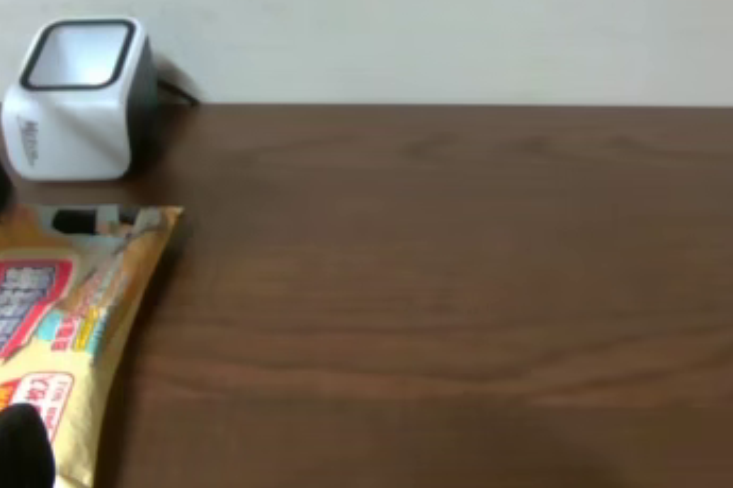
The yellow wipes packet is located 27.5 centimeters from the end effector's fingertips.
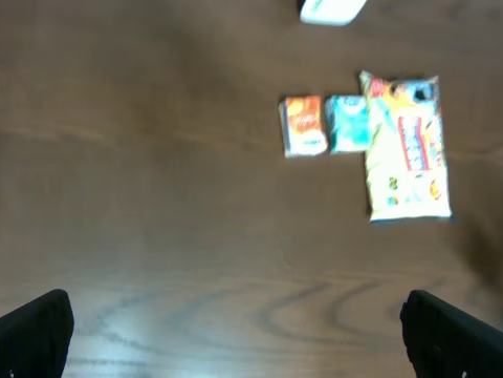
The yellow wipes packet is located 44.0 centimeters from the end effector's fingertips.
